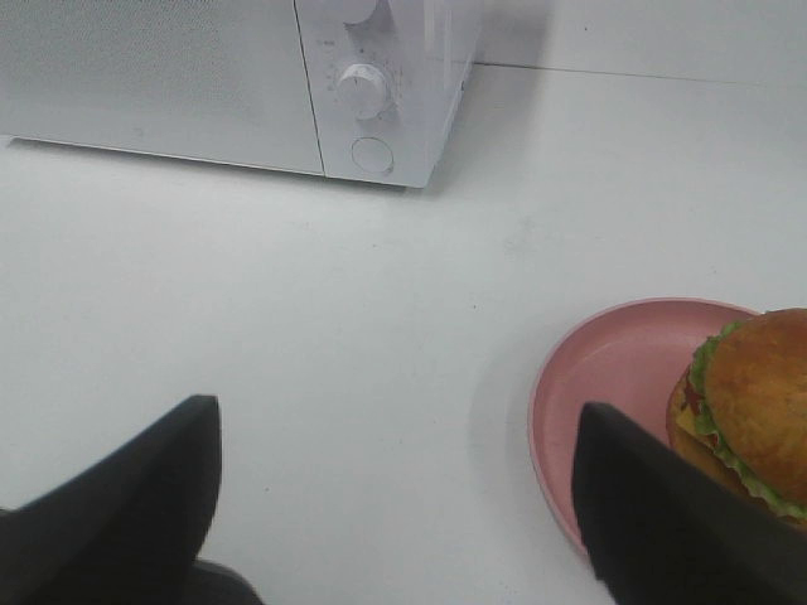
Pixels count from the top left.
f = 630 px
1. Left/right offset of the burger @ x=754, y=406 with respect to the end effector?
0.157 m to the right.
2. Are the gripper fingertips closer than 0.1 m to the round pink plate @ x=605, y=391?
No.
